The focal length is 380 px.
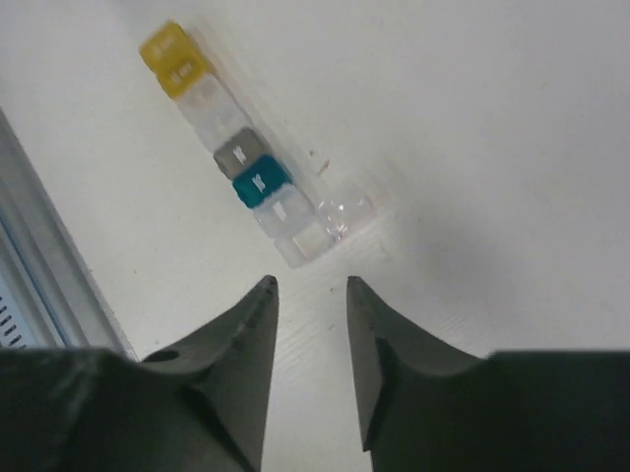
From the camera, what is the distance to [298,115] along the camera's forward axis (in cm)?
31.6

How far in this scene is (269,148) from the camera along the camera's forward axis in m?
0.320

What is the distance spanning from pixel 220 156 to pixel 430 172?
0.165 m

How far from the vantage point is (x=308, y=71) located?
315mm

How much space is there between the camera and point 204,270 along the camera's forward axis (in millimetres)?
330

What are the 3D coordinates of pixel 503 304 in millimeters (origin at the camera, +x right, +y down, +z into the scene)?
(138, 48, 281)

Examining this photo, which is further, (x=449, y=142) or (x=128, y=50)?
(x=128, y=50)

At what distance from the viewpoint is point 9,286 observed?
0.378 m

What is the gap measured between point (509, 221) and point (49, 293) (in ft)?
1.363

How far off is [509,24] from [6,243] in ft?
1.621

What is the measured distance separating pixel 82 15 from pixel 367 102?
29.1cm

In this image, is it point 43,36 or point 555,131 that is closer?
point 555,131

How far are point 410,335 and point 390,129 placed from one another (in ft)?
0.787

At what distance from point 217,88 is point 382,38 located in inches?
5.47

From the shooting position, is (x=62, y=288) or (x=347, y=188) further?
(x=62, y=288)

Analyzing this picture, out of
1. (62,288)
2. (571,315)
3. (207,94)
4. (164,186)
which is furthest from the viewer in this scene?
(62,288)

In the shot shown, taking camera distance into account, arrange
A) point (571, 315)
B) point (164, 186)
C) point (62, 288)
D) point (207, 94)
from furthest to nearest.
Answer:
1. point (62, 288)
2. point (164, 186)
3. point (207, 94)
4. point (571, 315)

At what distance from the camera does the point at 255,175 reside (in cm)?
29.8

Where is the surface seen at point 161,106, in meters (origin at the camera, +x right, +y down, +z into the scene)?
(-0.139, -0.119, 0.342)

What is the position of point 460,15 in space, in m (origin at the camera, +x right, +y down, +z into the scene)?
(0.111, -0.172, 0.292)

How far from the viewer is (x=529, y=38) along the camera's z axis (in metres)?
0.282

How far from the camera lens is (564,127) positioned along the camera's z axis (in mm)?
275

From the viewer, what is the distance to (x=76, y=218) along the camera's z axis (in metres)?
0.358
